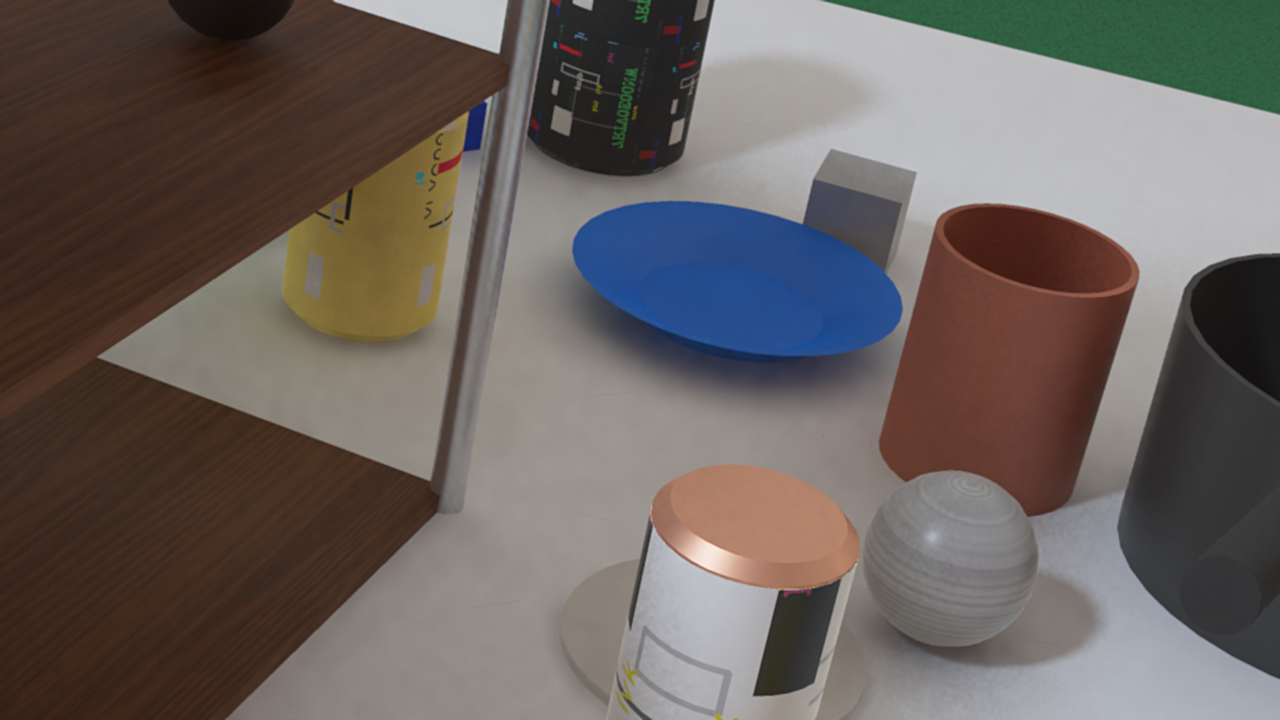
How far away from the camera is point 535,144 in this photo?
1.102 metres

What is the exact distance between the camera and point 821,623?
1.878ft

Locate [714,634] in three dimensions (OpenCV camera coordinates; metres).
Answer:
(0.018, 0.067, 0.567)

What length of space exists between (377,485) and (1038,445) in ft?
0.803

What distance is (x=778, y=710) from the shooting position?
580 millimetres

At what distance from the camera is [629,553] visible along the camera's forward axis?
0.805 metres

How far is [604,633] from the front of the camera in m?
0.753

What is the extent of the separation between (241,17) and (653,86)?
0.402 metres

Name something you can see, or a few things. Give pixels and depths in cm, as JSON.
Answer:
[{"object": "plate", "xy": [736, 280], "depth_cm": 100.6}, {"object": "ball", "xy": [950, 558], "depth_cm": 75.4}]

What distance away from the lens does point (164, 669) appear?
27.17 inches

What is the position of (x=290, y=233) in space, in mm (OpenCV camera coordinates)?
(-135, -49, 902)

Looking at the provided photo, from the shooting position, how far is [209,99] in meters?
0.664

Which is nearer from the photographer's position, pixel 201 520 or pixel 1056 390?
pixel 201 520

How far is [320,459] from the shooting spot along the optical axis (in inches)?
31.89

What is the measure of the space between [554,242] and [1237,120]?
0.492 metres

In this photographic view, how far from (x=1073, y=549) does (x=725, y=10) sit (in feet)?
1.813

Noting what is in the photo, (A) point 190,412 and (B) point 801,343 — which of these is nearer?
(A) point 190,412

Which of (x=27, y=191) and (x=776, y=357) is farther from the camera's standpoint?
(x=776, y=357)
